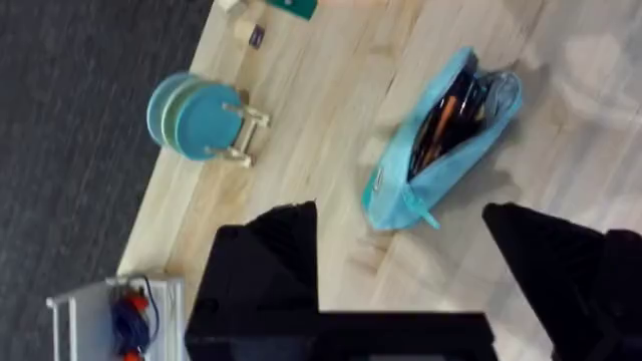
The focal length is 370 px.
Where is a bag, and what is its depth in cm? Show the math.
Position in the image: (399, 199)
Edges: (383, 229), (490, 72)
Size in pixels = sqrt((490 - 383)^2 + (229 - 72)^2) = 190 px
Physical size: about 21.9 cm
Depth = focal length * physical size / size in pixels = 370 * 21.9 / 190 = 42.6 cm
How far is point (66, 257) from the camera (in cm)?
189.6
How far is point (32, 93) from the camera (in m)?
1.928
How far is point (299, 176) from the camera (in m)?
0.539
